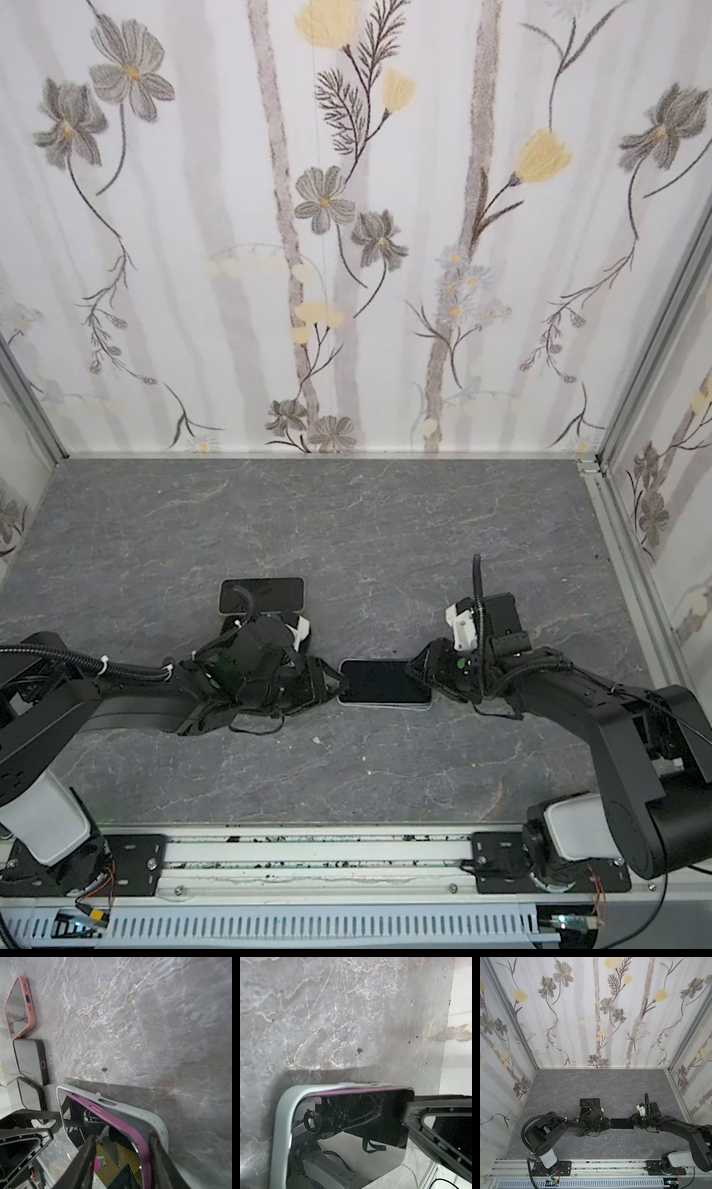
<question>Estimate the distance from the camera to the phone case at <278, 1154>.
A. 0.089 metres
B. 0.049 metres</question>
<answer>A. 0.089 metres</answer>
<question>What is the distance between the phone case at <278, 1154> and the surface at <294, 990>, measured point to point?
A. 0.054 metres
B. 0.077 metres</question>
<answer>B. 0.077 metres</answer>
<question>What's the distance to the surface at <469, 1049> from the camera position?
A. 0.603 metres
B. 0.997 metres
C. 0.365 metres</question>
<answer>A. 0.603 metres</answer>
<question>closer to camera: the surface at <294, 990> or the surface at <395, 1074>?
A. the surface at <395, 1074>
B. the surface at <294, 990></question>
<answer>B. the surface at <294, 990></answer>
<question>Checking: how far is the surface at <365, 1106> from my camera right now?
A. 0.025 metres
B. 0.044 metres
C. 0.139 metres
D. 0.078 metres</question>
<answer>C. 0.139 metres</answer>
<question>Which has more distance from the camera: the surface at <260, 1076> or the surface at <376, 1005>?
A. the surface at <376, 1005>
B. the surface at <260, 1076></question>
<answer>A. the surface at <376, 1005></answer>
